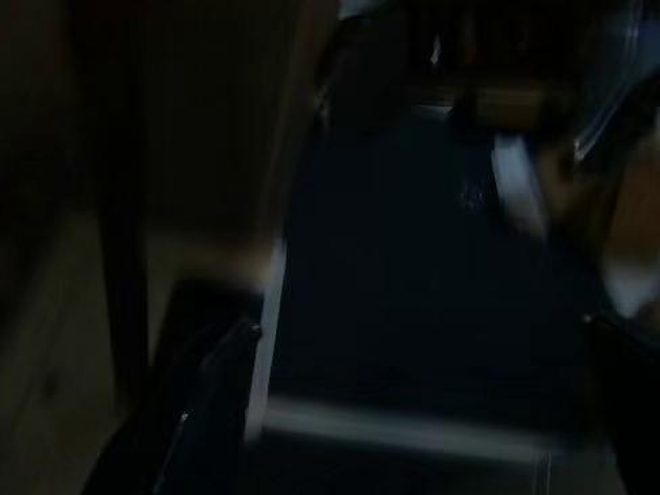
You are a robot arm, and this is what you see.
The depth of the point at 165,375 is 81 mm.
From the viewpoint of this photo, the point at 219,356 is 86 mm away.
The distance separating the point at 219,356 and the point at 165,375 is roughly 9 mm.
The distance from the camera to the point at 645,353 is 83 mm.
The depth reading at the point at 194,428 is 74 mm.
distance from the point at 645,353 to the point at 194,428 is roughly 70 mm
